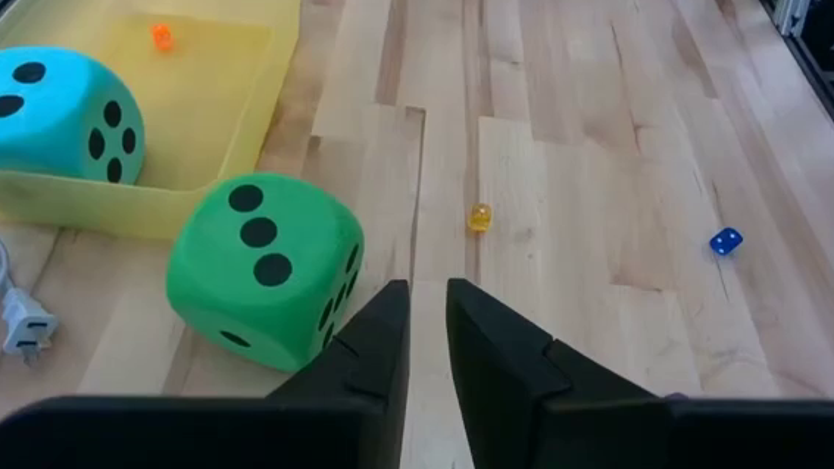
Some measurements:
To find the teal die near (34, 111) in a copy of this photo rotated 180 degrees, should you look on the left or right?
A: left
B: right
B
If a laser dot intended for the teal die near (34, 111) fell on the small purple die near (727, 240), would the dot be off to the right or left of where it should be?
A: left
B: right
B
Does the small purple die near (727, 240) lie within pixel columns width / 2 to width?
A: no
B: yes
B
